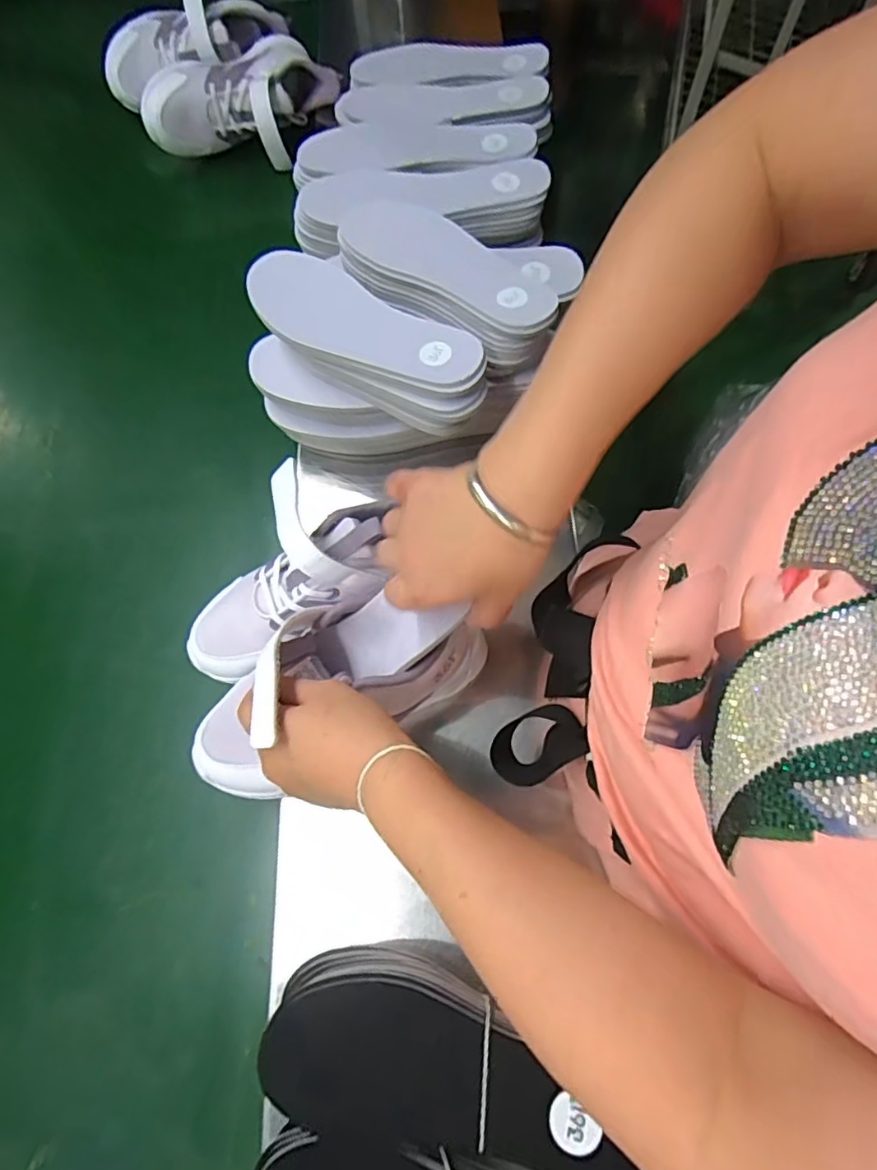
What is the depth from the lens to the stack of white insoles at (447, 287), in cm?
47.4
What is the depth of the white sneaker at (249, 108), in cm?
68.4
